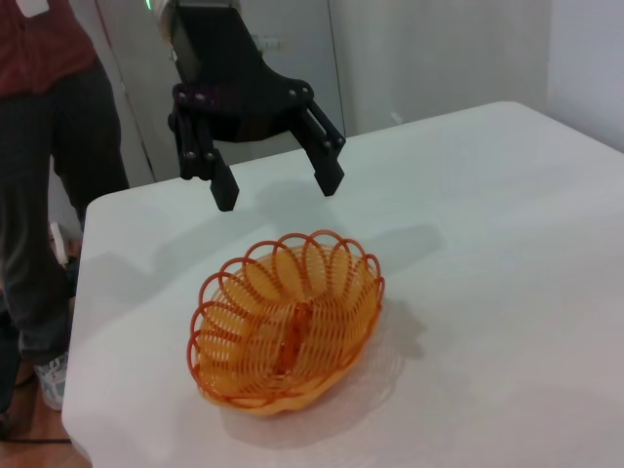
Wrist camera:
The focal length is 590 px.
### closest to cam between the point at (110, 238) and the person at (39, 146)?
point at (110, 238)

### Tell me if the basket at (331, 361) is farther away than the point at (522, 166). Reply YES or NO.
NO

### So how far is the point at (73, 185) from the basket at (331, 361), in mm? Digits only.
1123

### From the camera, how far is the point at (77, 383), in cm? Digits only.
44.6

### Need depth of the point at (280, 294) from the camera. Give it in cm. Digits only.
47.9

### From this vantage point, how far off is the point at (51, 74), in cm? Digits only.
115.6

